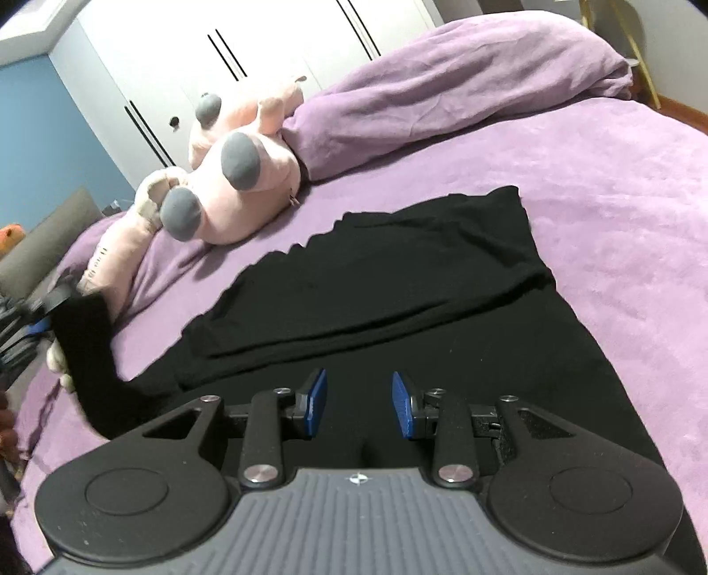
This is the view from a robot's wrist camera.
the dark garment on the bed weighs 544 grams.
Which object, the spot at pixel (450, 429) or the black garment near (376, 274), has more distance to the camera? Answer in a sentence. That would be the black garment near (376, 274).
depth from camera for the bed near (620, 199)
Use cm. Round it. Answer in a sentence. Its depth is about 22 cm.
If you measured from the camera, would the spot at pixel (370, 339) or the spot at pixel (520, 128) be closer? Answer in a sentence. The spot at pixel (370, 339) is closer to the camera.
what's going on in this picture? a gripper with blue-tipped fingers is held over a bed where a piece of dark clothing is spread out, with plush toys and a bunched-up purple blanket behind it.
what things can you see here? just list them bed, dark garment, plush toys, purple blanket, white cabinets, gripper
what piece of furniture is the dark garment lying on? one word bed
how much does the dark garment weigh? the dark garment weighs 544 grams.
